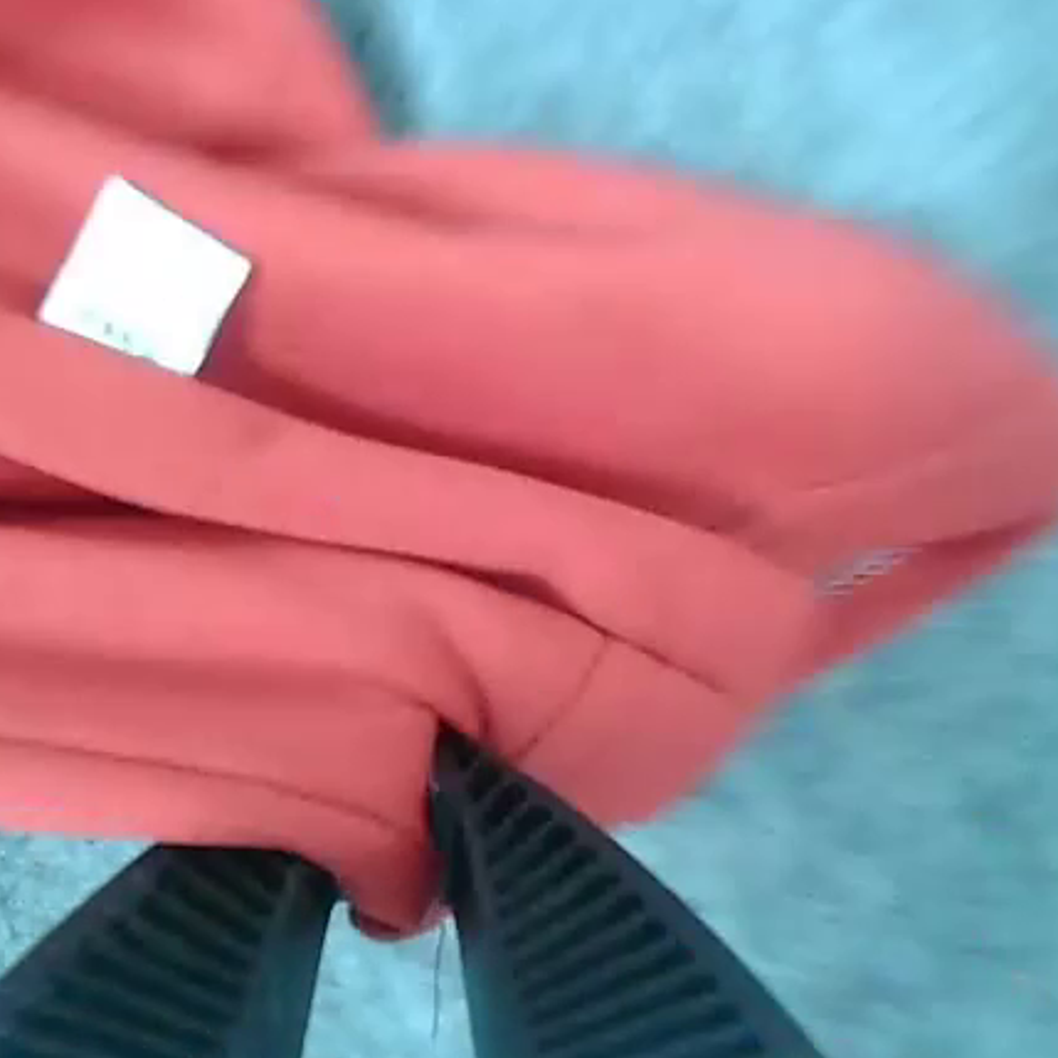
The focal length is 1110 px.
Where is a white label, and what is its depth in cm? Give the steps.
Location: (144, 274)
Edge pixels: (116, 348), (181, 218)
Span in pixels = sqrt((181 - 116)^2 + (348 - 218)^2) = 145 px
True span: about 1.6 cm
Depth = focal length * true span / span in pixels = 1110 * 1.6 / 145 = 12.2 cm
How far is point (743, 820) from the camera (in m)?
0.168
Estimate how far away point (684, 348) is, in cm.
13.1
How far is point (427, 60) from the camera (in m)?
0.133
